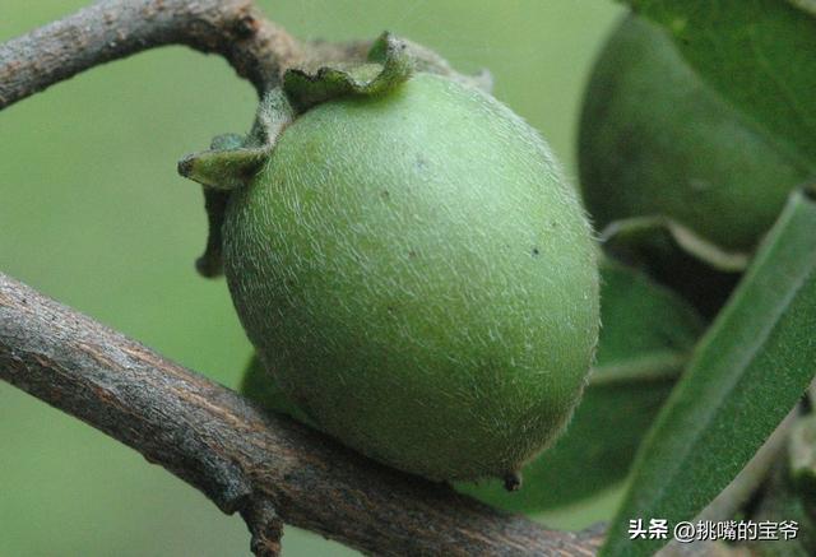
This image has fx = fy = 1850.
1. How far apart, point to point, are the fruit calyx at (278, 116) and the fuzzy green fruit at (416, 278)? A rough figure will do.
2 centimeters
